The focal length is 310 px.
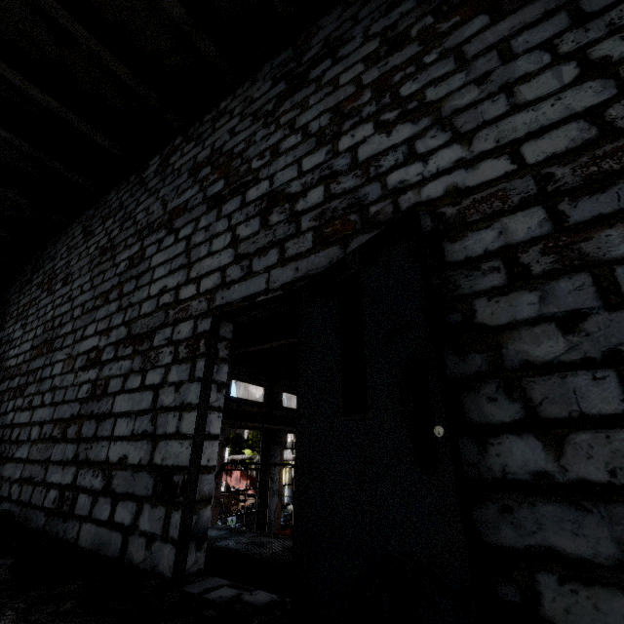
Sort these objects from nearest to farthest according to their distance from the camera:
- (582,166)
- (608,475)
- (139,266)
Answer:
(608,475) → (582,166) → (139,266)

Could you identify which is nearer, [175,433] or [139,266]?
[175,433]

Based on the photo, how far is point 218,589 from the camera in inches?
89.0

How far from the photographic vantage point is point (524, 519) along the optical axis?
1.39 metres

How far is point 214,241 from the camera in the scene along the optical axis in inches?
148

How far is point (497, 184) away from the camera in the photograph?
201 cm

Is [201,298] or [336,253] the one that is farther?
[201,298]

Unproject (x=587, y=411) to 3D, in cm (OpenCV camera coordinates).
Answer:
(123, 45, 140)

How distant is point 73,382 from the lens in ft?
15.0

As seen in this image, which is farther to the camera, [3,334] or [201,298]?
[3,334]

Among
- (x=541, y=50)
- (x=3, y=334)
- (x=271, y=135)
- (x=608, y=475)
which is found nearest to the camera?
(x=608, y=475)

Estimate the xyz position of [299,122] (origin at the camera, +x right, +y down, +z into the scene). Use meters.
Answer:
(-0.14, -2.20, 3.63)

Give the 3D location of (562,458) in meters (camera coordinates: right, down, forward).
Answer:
(1.11, 0.65, 1.39)

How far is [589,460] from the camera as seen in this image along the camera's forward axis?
52.8 inches

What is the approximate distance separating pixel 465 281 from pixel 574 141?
102 centimetres

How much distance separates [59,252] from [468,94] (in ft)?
30.3

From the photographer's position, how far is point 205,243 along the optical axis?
3.86 meters

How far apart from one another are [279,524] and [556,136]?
1974 centimetres

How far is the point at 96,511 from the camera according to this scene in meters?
3.17

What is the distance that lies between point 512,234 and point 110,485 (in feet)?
13.7

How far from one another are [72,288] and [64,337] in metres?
1.26

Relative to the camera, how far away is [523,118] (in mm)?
2076

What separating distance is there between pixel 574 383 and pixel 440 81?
2551mm
